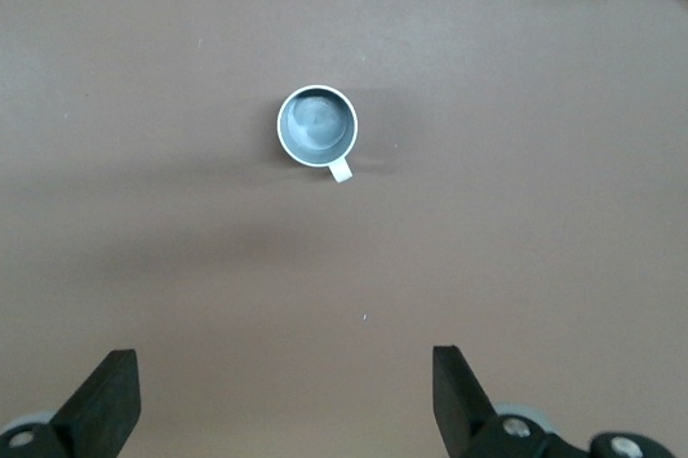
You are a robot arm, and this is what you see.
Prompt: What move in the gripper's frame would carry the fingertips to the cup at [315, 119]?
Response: Right: 0.3in, up: 2.9in, forward: 17.4in.

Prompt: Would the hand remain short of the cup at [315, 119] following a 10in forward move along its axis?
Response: Yep.

